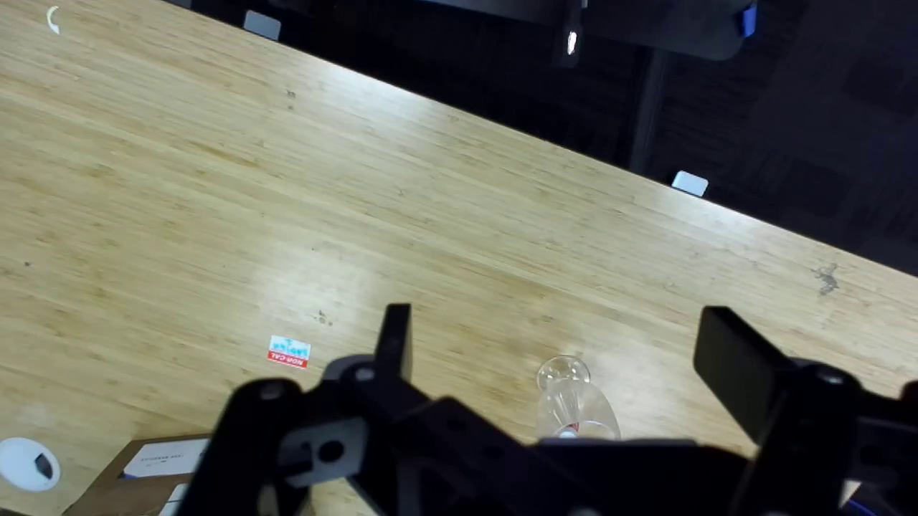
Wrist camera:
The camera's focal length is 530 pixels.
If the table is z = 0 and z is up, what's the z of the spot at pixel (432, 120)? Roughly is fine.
It's 0 mm up.
